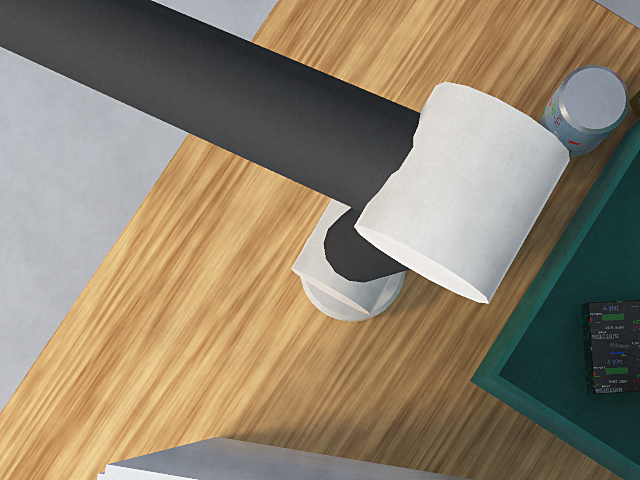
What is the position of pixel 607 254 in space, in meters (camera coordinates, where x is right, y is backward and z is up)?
(0.287, -1.373, -0.014)

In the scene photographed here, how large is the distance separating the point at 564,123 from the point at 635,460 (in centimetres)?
34.1

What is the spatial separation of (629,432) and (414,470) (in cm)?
21.7

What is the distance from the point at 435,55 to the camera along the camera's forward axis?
4.607ft

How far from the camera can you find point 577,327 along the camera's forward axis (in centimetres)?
136.4

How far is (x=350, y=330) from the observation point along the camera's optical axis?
1.37 metres

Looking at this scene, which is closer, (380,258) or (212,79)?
(212,79)

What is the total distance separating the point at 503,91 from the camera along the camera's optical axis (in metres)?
1.40

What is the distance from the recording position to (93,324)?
1.37 metres

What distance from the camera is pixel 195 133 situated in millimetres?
762

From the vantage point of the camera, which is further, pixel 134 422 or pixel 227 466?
pixel 134 422

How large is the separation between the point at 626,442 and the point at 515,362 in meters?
0.13

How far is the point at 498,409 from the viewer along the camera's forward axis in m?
1.36

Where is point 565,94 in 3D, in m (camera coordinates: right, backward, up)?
(0.228, -1.274, 0.135)

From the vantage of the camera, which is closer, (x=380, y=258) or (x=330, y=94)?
(x=330, y=94)

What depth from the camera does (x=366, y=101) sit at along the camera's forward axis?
0.71 m

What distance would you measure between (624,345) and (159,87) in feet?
2.34
